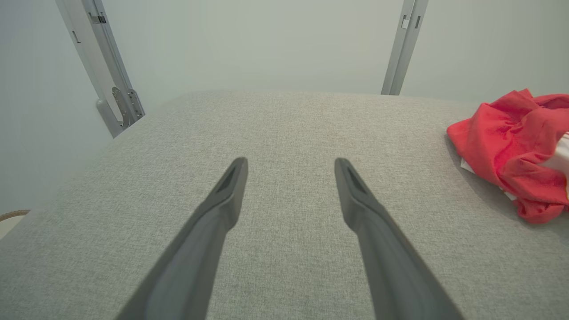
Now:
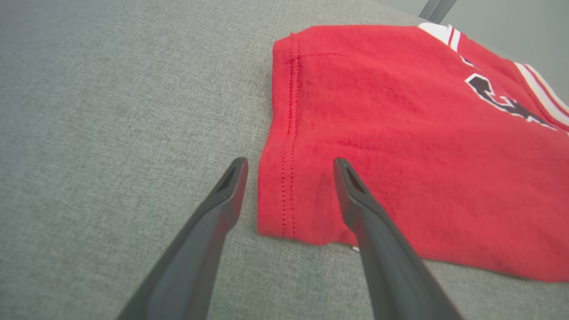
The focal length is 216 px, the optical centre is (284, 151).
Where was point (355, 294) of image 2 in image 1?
[360, 270]
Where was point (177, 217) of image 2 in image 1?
[242, 242]
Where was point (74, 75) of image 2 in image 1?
[167, 178]
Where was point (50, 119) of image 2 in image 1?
[159, 203]
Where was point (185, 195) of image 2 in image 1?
[244, 230]
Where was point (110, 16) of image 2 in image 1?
[178, 141]
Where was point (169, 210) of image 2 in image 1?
[237, 239]
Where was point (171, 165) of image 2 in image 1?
hidden
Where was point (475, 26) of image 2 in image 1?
[428, 84]
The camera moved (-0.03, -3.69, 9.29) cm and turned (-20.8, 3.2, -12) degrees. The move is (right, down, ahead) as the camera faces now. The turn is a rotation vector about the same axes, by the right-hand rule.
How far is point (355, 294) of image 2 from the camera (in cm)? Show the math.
Match in image 1: (360, 270)
Lens distortion: small
With the camera's turn undone = (360, 270) rotated by (20.8, -3.2, 12) degrees = (323, 191)
Shift in y = 191 - 294 = -103 px
Pixels from centre = 191 - 151 = 40 px
Depth = (focal length × move down - pixels from centre × move ahead) / shift = (216 × (-3.69) - 40 × 9.29) / (-103) = (-797.04 - 371.6) / (-103) = -1168.64 / (-103) = 11.3 cm
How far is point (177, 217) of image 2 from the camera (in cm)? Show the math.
Match in image 1: (242, 242)
Lens distortion: small
With the camera's turn undone = (242, 242) rotated by (20.8, -3.2, 12) degrees = (224, 149)
Shift in y = 149 - 217 = -68 px
Pixels from centre = 149 - 151 = -2 px
Depth = (focal length × move down - pixels from centre × move ahead) / shift = (216 × (-3.69) - (-2) × 9.29) / (-68) = (-797.04 - (-18.58)) / (-68) = -778.46 / (-68) = 11.4 cm
